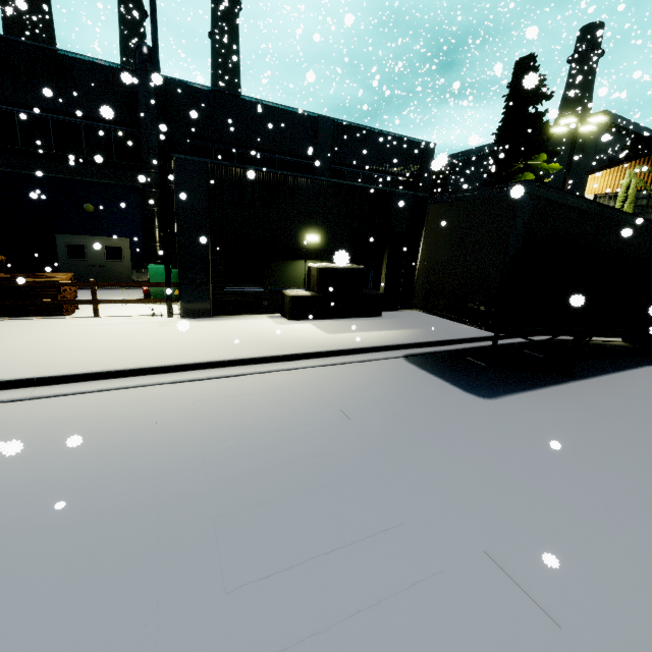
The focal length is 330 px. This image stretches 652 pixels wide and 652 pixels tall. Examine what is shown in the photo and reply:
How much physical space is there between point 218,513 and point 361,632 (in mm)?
1779

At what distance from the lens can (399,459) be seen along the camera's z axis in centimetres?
462

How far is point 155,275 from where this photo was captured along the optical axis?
13383mm

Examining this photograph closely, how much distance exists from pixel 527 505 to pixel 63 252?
65.3ft

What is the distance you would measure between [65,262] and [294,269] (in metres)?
11.9

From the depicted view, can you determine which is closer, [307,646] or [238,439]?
[307,646]

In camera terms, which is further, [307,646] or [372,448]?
[372,448]

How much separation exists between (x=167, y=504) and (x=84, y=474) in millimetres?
1273

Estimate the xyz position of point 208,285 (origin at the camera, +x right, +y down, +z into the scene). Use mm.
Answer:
(-3956, -1353, 10961)

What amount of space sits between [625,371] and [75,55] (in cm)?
2358

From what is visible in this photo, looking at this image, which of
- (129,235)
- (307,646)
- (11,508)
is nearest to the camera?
(307,646)

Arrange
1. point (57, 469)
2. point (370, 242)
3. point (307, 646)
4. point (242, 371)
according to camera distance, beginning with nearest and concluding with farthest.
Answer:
1. point (307, 646)
2. point (57, 469)
3. point (242, 371)
4. point (370, 242)

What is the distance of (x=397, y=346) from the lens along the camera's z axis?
31.0ft

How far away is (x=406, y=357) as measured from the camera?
30.1ft

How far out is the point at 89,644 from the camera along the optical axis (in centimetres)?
236

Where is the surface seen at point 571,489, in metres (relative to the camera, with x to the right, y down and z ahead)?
(3.19, 2.13, 4.24)

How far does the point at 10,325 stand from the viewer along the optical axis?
8.97 metres

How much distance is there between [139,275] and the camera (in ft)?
56.2

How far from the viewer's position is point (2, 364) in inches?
253

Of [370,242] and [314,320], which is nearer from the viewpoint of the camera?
[314,320]

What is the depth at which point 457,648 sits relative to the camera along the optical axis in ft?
8.05

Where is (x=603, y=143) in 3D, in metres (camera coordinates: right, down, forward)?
(26.60, -17.52, 31.23)

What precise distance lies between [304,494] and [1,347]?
7918 mm
